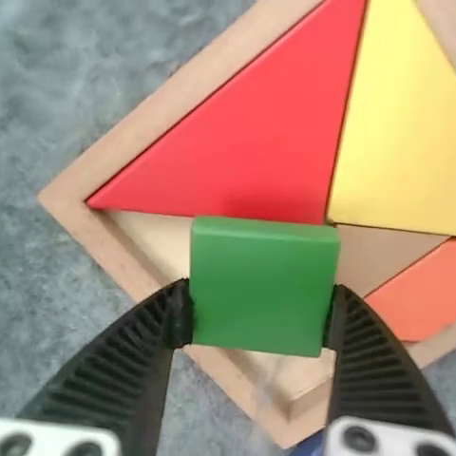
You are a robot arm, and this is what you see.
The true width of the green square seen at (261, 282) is 3.7cm.
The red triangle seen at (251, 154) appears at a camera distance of 12.1cm.
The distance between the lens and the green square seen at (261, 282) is 11.4cm.
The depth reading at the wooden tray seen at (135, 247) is 13.5cm.
